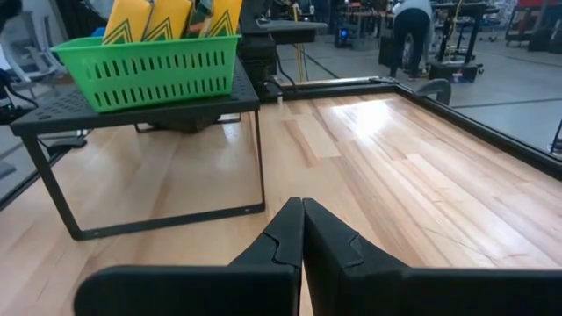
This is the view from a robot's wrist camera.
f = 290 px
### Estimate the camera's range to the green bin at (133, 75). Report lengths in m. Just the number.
0.244

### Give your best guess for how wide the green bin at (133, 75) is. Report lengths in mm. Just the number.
54

